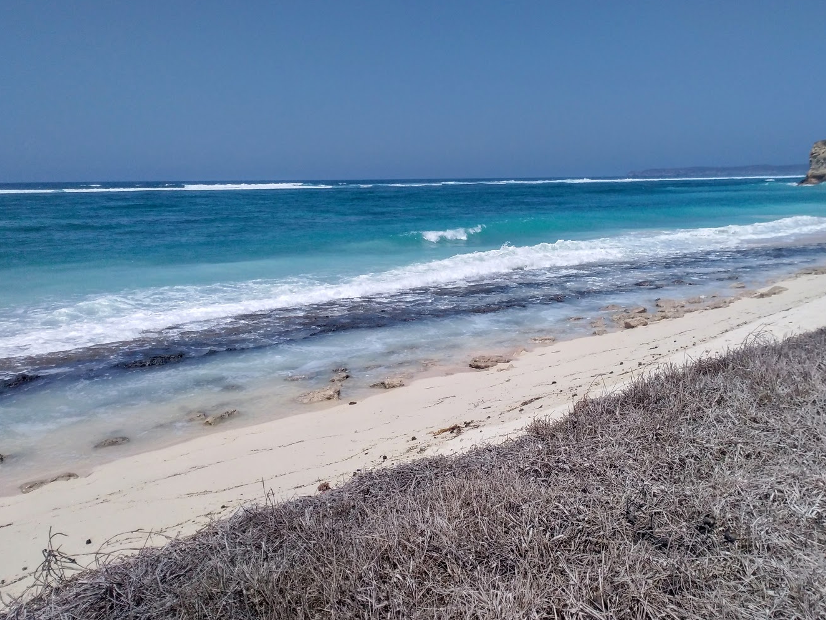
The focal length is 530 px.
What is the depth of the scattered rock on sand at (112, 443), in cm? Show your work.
Endpoints: (94, 445), (129, 439)
Real size ≈ 39.3 cm
Size in the image = √((129 - 94)² + (445 - 439)²) = 36 px
Distance = focal length × real size / size in the image = 530 × 39.3 / 36 = 578.6 cm
